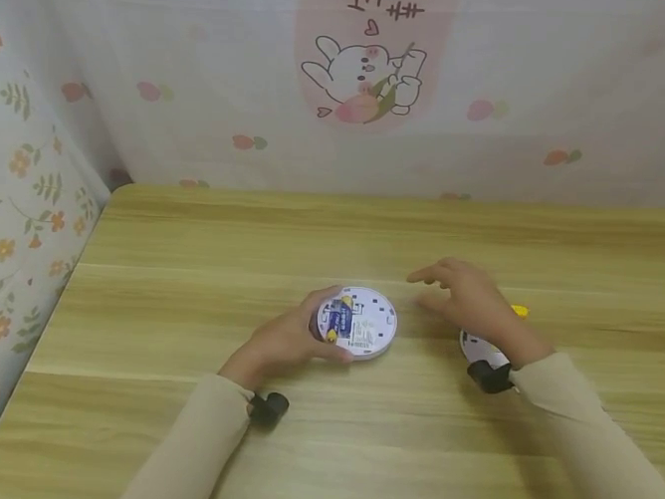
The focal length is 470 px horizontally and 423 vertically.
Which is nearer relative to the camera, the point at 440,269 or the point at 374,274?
the point at 440,269

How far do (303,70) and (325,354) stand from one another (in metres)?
0.372

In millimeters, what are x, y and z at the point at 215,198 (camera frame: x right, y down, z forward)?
(-191, -91, 745)

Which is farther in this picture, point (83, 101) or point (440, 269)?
point (83, 101)

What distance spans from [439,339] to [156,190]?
1.636 ft

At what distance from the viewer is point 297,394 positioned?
571 millimetres

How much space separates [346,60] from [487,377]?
16.48 inches

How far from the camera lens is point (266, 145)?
2.165ft

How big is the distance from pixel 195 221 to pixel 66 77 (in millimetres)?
285

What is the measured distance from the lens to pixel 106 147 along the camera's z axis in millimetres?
749

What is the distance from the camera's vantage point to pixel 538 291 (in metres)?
0.664

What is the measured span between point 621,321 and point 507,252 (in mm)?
164

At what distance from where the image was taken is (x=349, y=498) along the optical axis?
50.5cm

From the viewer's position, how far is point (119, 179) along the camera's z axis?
804mm

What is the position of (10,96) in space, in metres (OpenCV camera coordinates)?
(-0.351, -0.184, 0.473)

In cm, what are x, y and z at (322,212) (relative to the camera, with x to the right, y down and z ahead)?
(-1.7, -6.6, 74.0)

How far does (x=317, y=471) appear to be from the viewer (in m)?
0.514

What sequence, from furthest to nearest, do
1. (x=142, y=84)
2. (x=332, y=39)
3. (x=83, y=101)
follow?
(x=83, y=101) > (x=142, y=84) > (x=332, y=39)

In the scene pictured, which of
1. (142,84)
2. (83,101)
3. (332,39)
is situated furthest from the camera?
(83,101)

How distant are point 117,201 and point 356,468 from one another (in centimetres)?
53.9

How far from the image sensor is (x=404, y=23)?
49.2cm

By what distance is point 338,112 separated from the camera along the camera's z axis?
59.4 cm

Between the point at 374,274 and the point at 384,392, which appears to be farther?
the point at 374,274
